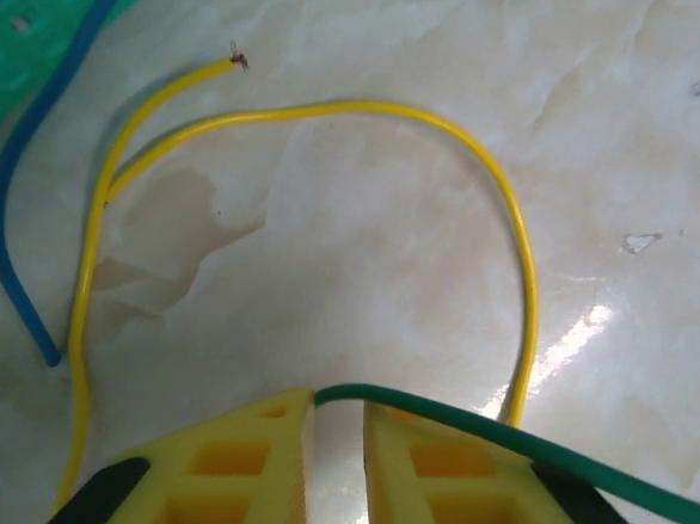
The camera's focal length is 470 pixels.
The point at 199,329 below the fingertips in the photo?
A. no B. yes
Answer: A. no
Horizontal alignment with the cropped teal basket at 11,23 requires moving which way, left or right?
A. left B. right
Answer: A. left
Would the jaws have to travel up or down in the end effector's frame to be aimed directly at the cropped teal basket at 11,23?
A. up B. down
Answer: A. up
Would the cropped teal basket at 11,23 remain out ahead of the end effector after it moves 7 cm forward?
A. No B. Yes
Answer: A. No
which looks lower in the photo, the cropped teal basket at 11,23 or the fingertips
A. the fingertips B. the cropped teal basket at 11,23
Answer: A. the fingertips
